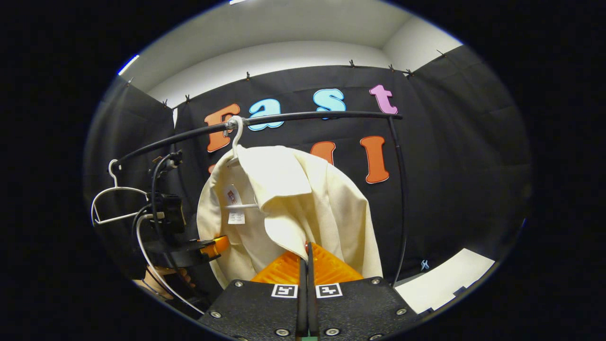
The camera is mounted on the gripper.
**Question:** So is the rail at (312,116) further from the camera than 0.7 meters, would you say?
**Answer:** No.

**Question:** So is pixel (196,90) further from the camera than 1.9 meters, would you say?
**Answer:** No.

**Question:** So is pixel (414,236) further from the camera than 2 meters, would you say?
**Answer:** No.

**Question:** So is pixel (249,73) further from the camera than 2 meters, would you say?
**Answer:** No.

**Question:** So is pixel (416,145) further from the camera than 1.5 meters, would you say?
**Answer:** No.

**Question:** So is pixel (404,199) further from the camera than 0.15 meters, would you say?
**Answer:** Yes.

